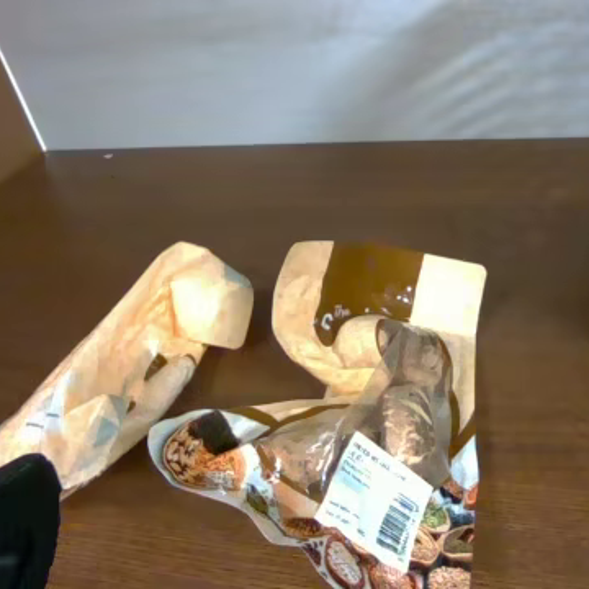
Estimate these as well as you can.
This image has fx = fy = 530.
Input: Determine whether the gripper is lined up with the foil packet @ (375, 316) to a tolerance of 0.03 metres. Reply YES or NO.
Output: NO
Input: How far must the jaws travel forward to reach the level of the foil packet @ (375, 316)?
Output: roughly 0.199 metres
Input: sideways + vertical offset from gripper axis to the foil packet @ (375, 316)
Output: right 0.009 metres, then down 0.073 metres
